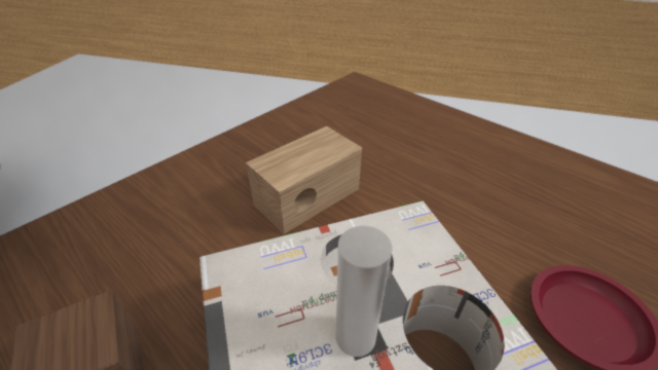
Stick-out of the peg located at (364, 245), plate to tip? Roughly 6 cm.
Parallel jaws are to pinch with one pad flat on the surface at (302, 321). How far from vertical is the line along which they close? Roughly 0°.
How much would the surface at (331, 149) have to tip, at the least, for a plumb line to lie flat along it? Roughly 90°.
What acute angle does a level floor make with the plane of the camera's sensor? Roughly 49°.
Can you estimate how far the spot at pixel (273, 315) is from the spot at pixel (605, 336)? Roughly 17 cm.
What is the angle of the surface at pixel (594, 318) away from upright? Roughly 90°.
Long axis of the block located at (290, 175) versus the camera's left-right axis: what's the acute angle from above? Roughly 41°.
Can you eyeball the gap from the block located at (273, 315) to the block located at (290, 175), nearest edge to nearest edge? Roughly 4 cm.
